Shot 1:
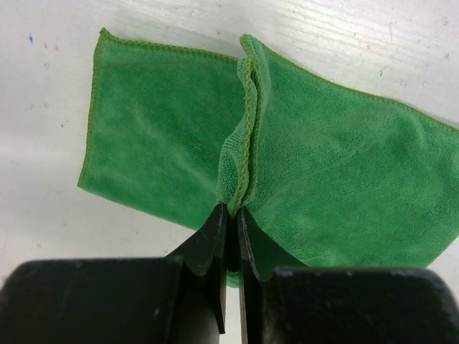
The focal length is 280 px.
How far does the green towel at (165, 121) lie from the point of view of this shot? 21.2 cm.
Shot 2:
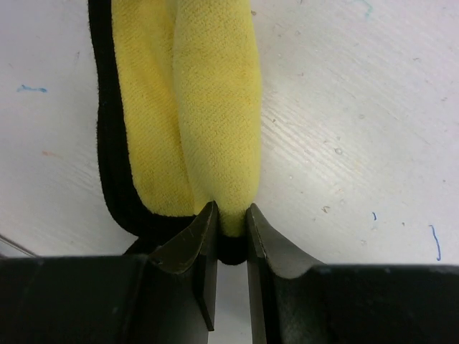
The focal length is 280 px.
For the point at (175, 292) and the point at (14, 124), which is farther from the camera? The point at (14, 124).
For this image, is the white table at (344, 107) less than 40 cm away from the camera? Yes.
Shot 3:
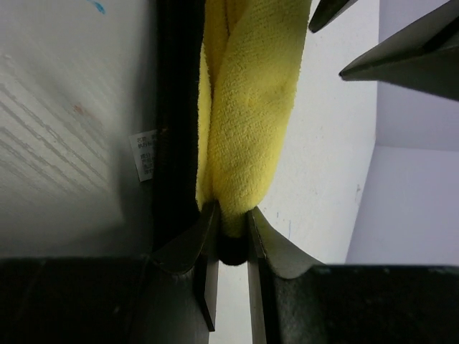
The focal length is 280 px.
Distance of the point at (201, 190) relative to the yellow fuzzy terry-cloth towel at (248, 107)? 4.3 cm.
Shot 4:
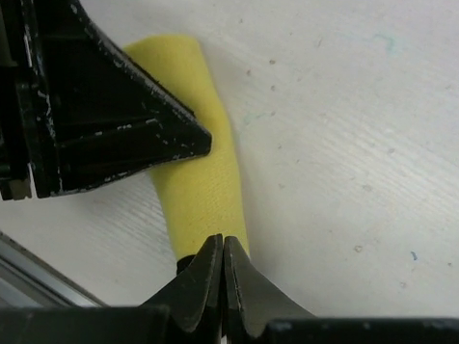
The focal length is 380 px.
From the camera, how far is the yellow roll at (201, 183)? 20.2 cm.
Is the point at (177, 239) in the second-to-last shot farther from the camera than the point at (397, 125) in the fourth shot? No.
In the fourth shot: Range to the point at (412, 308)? 21.1 cm.
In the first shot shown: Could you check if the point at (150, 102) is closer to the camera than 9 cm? No.
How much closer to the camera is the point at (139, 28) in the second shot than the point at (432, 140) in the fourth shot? 6.8 cm.
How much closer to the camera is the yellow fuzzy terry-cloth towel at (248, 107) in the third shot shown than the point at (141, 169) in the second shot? 3.1 cm.
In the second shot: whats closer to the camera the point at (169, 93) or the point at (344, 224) The point at (169, 93).
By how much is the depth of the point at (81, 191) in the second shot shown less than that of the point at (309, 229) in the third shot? 19.9 cm.
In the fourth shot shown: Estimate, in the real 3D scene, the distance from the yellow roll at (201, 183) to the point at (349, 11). 13.6 cm.
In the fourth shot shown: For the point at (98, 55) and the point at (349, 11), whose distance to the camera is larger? The point at (349, 11).
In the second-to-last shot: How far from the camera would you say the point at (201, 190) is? 13.0 cm.
